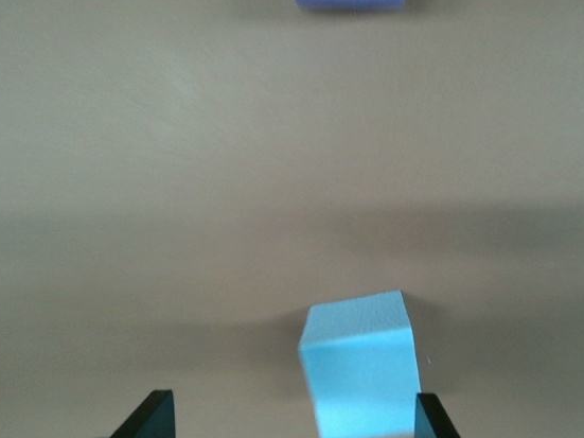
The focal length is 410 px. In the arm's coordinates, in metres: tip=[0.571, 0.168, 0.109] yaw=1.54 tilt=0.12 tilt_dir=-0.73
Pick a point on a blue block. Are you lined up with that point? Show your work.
Blue block: pixel (361, 368)
Going straight down, the gripper lands at: (311, 350)
Offset right in the picture ~ 0.026 m
Offset up in the picture ~ -0.008 m
Picture right, in the arm's axes = (cos(yaw), sin(yaw)) = (cos(1.54), sin(1.54)) = (0.031, 1.000)
Picture up, in the arm's axes = (-sin(yaw), cos(yaw)) = (-1.000, 0.031)
Move = offset right * picture right + offset up * picture up = 0.026 * (0.031, 1.000) + (-0.008) * (-1.000, 0.031) = (0.009, 0.026) m
Target = tip + move = (0.571, 0.168) + (0.009, 0.026) = (0.580, 0.194) m
Distance to move = sqrt(0.009**2 + 0.026**2) = 0.028 m
Lined up (within 0.02 m)? 0.028 >= 0.02, so no
